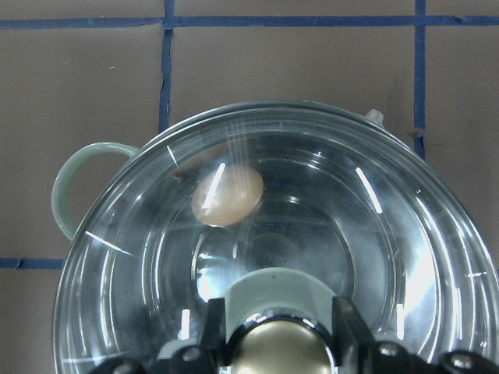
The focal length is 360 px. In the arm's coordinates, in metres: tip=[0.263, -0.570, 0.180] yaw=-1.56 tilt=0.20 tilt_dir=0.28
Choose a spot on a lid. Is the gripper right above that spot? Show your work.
Lid: pixel (304, 187)
Spot straight below the gripper: (278, 320)
Offset right in the picture ~ 0.023 m
Offset up in the picture ~ 0.070 m
Picture right, in the arm's axes = (cos(yaw), sin(yaw)) = (cos(-1.56), sin(-1.56)) = (0.011, -1.000)
Picture up, in the arm's axes = (-sin(yaw), cos(yaw)) = (1.000, 0.011)
Move = offset right * picture right + offset up * picture up = 0.023 * (0.011, -1.000) + 0.070 * (1.000, 0.011) = (0.070, -0.022) m
Target = tip + move = (0.263, -0.570) + (0.070, -0.022) = (0.333, -0.592) m
Length of the move = sqrt(0.070**2 + (-0.022)**2) = 0.073 m
Lined up (within 0.02 m)? 0.073 >= 0.02, so no
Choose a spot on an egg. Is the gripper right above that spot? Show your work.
Egg: pixel (228, 195)
Spot straight below the gripper: (278, 320)
Offset right in the picture ~ -0.034 m
Offset up in the picture ~ 0.064 m
Picture right, in the arm's axes = (cos(yaw), sin(yaw)) = (cos(-1.56), sin(-1.56)) = (0.011, -1.000)
Picture up, in the arm's axes = (-sin(yaw), cos(yaw)) = (1.000, 0.011)
Move = offset right * picture right + offset up * picture up = -0.034 * (0.011, -1.000) + 0.064 * (1.000, 0.011) = (0.064, 0.035) m
Target = tip + move = (0.263, -0.570) + (0.064, 0.035) = (0.327, -0.535) m
Length of the move = sqrt(0.064**2 + 0.035**2) = 0.073 m
Lined up (within 0.02 m)? 0.073 >= 0.02, so no
